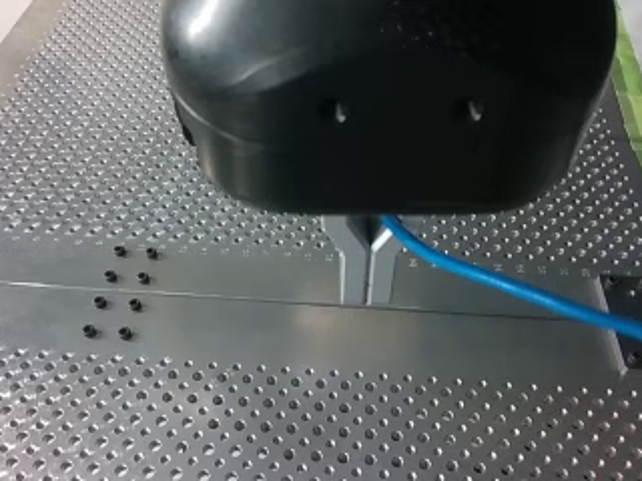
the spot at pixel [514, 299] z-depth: 0.548 metres
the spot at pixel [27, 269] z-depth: 0.560 metres
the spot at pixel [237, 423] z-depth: 0.465 metres
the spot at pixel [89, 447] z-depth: 0.447 metres
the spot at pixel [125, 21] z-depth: 0.858 metres
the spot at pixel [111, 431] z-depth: 0.456 metres
